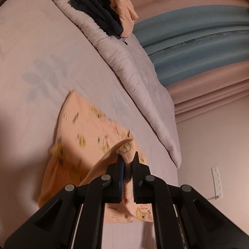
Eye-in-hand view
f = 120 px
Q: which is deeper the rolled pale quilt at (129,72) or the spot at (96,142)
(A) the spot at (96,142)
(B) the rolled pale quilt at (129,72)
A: B
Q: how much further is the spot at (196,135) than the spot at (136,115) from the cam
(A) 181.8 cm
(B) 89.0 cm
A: B
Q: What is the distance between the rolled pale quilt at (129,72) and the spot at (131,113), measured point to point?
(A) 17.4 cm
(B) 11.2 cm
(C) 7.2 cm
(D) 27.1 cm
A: A
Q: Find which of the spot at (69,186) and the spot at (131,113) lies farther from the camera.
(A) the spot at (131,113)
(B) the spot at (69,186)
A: A
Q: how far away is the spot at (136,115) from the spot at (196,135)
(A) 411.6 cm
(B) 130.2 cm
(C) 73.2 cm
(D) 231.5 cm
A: B
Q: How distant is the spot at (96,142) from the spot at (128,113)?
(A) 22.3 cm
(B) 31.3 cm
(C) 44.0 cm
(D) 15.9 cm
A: A
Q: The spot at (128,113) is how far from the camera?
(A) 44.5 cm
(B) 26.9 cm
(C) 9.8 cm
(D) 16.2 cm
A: A
